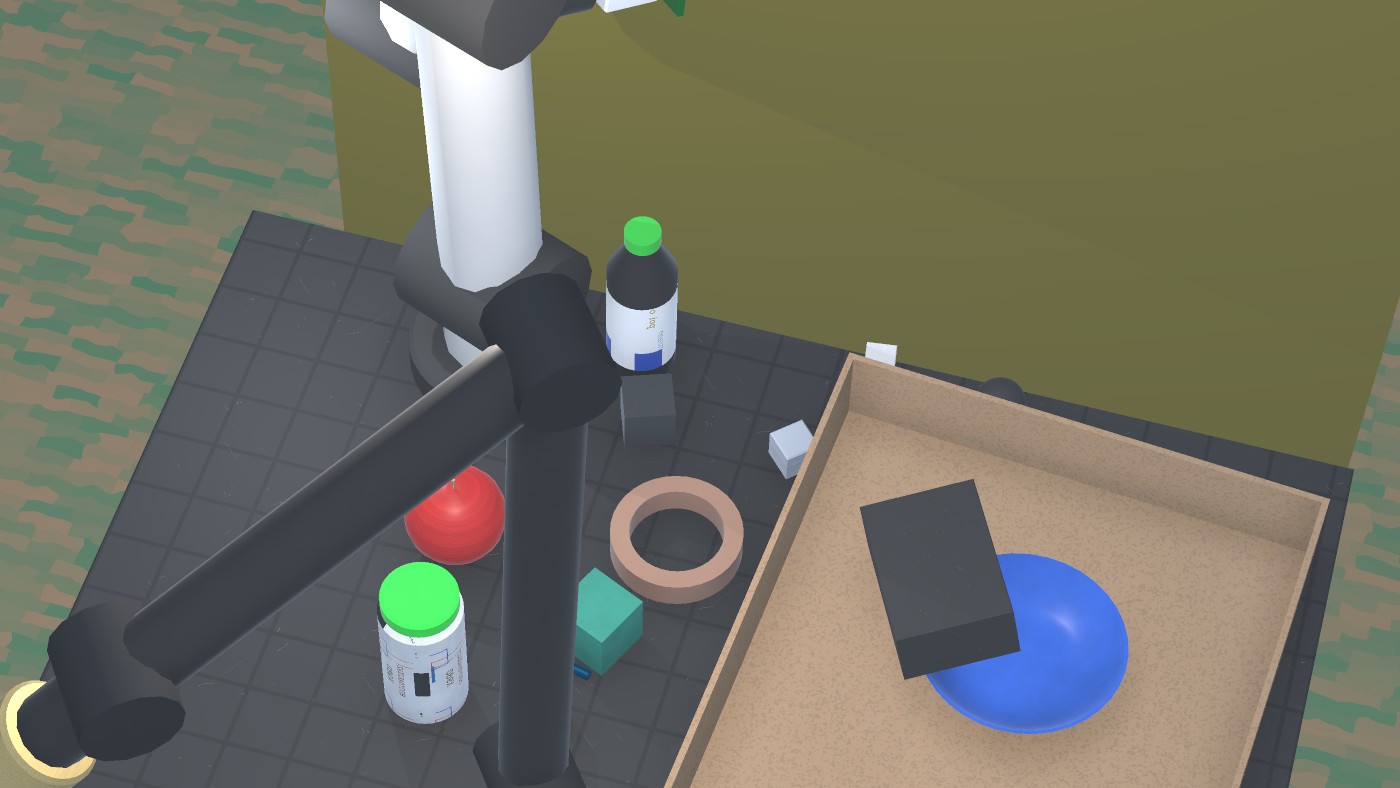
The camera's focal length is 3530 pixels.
Would the bowl at (1051, 656) be more than 6 m from the camera in this shot?
=> no
I want to know how far the cube at (648, 410) is from the camera. (Unit: m)
=> 2.86 m or so.
Give me the depth of the jar at (422, 643). (Unit: m)
=> Roughly 2.63 m from the viewpoint.
